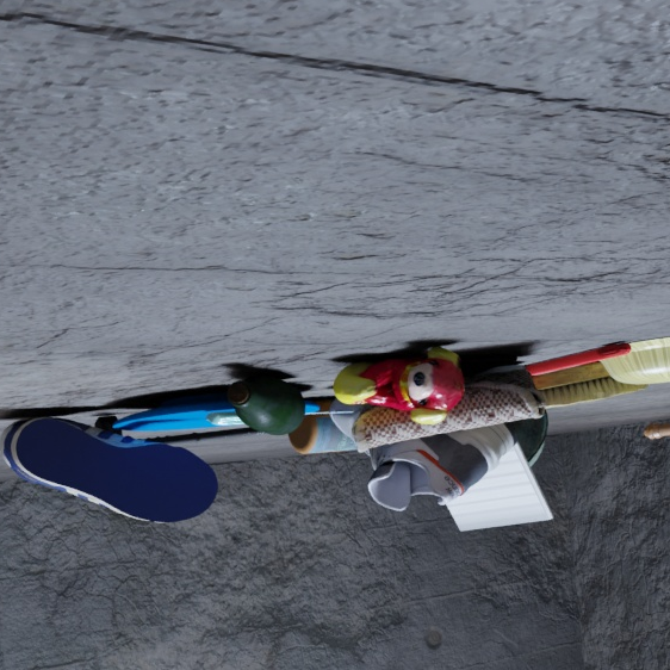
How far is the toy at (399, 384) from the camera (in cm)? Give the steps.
Opposite edges: (337, 399), (463, 373)
Physical span parallel to the image plane ≈ 11.6 cm
Span in the image = sqrt((463 - 337)^2 + (399 - 373)^2) = 129 px
Focal length ≈ 1090 px
Distance from the camera = focal length * physical span / span in the image = 1090 * 11.6 / 129 = 98.0 cm
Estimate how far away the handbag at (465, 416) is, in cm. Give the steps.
Opposite edges: (351, 430), (533, 394)
Physical span parallel to the image plane ≈ 18.3 cm
Span in the image = sqrt((533 - 351)^2 + (430 - 394)^2) = 186 px
Distance from the camera = focal length * physical span / span in the image = 1090 * 18.3 / 186 = 107.2 cm
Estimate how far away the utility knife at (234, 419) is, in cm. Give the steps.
Opposite edges: (206, 417), (355, 416)
Physical span parallel to the image plane ≈ 15.5 cm
Span in the image = sqrt((355 - 206)^2 + (417 - 416)^2) = 149 px
Distance from the camera = focal length * physical span / span in the image = 1090 * 15.5 / 149 = 113.4 cm
